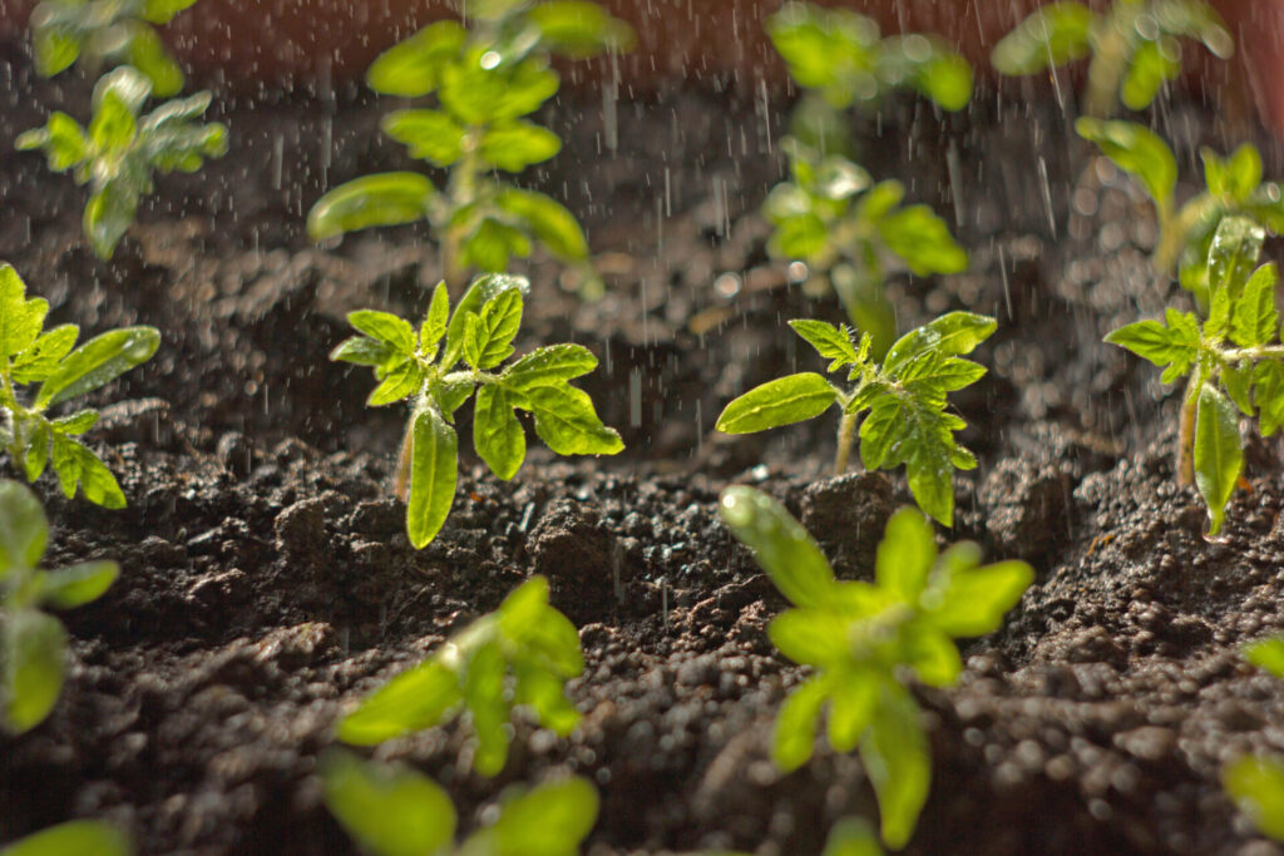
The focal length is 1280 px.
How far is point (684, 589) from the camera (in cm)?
26.9
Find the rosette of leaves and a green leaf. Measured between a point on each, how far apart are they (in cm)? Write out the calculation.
Rosette of leaves: pixel (457, 384), depth ≈ 25.6 cm
Green leaf: pixel (1216, 451), depth ≈ 25.3 cm
Gap across the image ≈ 15.2 cm
Depth gap = 25.6 - 25.3 = 0.3 cm
Distance = √(gap across the image² + depth gap²) = √(15.2² + 0.3²) = 15.2 cm
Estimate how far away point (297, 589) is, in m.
0.260
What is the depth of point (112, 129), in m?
0.309
